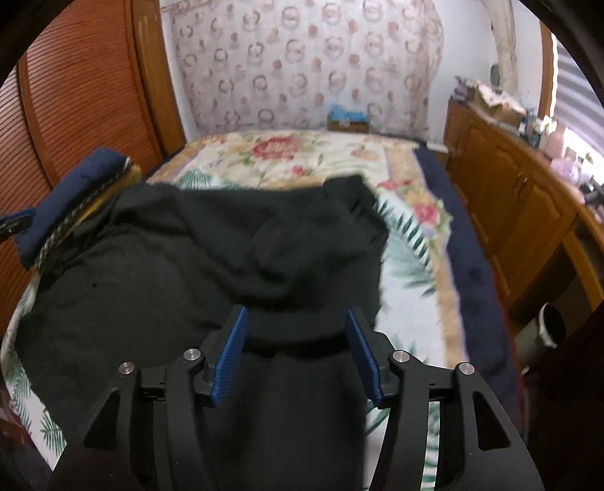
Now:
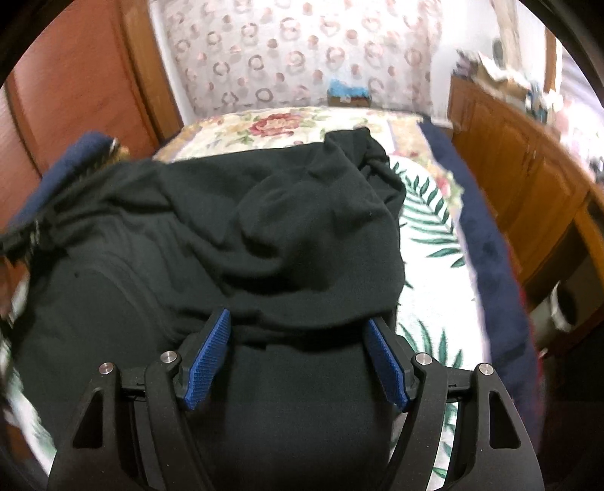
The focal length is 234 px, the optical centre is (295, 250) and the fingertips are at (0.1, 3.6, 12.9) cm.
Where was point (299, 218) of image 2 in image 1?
[301, 254]
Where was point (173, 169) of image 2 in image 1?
[190, 199]
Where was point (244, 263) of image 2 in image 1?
[257, 288]
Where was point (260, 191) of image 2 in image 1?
[269, 229]
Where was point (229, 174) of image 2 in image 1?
[241, 210]
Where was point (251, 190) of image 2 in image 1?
[262, 228]
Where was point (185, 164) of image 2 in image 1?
[202, 195]
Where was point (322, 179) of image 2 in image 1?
[320, 222]
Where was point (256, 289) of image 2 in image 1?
[265, 308]
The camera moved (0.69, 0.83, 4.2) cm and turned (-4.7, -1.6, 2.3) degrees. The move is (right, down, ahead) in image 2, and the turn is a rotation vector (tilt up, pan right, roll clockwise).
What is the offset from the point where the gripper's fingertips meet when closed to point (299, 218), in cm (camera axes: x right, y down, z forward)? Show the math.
Match in image 1: (301, 254)
Lens distortion: too large to triangulate
Estimated depth ≈ 13.9 cm
Right of the camera = (x − centre x) × depth / focal length = (299 − 295) × 13.9 / 234 = 0.2 cm
Down from the camera = (y − centre y) × depth / focal length = (218 − 250) × 13.9 / 234 = -1.9 cm
From the fingertips = (right, down, depth) − fingertips = (0.2, -1.9, 13.9) − (0.1, 3.6, 12.9) = (0.1, -5.5, 1.0) cm
Between the fingers? no
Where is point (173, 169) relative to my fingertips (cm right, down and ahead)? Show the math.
Match in image 1: (190, 199)
Lens distortion: too large to triangulate
Estimated depth ≈ 21.6 cm
Right of the camera ≈ -13.2 cm
Down from the camera ≈ -8.8 cm
From the fingertips = (right, down, depth) − fingertips = (-13.2, -8.8, 21.6) − (0.1, 3.6, 12.9) = (-13.3, -12.4, 8.7) cm
Between the fingers? no
